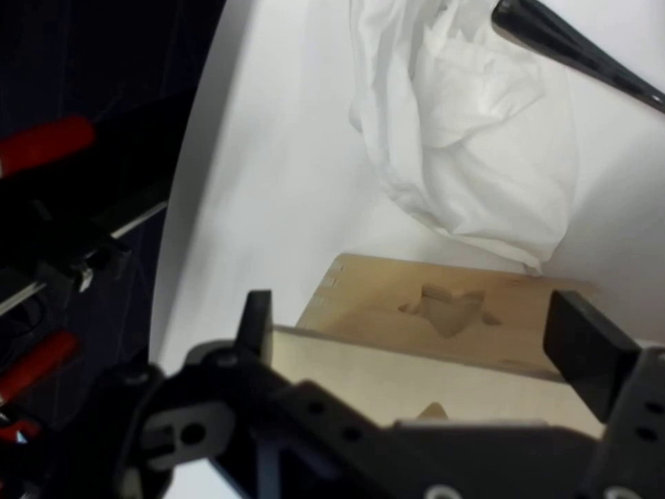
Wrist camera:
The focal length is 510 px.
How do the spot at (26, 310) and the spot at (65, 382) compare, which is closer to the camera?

The spot at (26, 310)

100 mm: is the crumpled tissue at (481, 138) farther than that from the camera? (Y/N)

Y

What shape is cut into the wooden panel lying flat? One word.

star

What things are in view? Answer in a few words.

gripper, wooden panels, white tissue, black handle, red handles

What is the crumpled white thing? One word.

tissue

